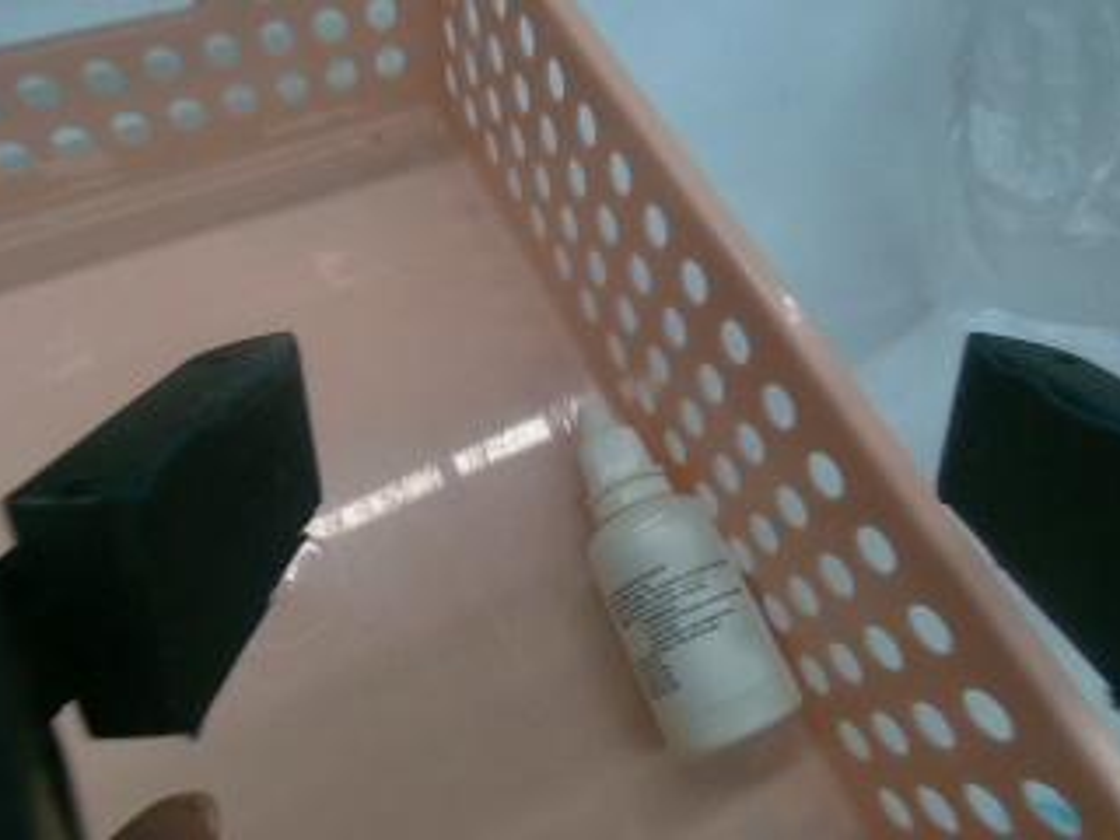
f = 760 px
To grasp the bottle, the gripper must open about 1.1 inches.
The longest side of the bottle is approximately 3.2 inches.
